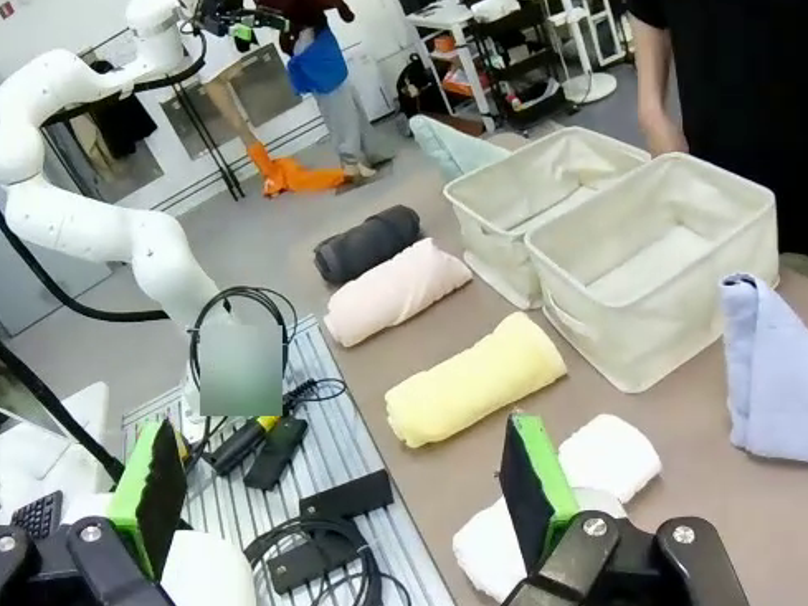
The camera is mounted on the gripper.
- the yellow towel how wide
(Unit: centimetres)
- 8.1 cm.
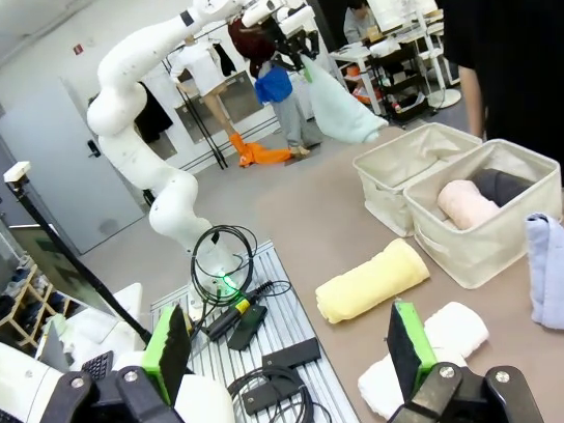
- the yellow roll how wide
(Unit: centimetres)
- 8.4 cm.
